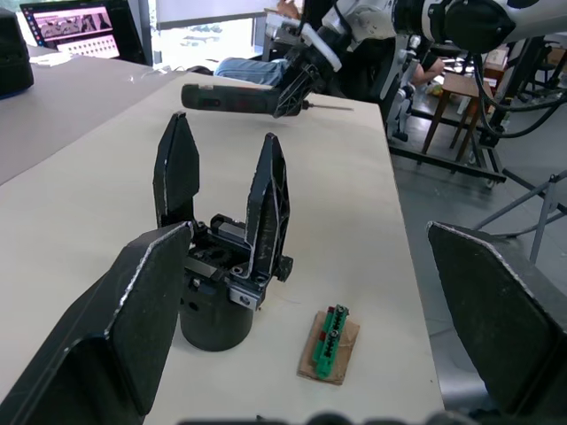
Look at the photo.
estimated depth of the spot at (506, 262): 7 cm
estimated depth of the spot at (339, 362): 22 cm
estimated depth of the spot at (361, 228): 35 cm
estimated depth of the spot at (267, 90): 49 cm
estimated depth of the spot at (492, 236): 8 cm
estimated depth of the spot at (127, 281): 7 cm
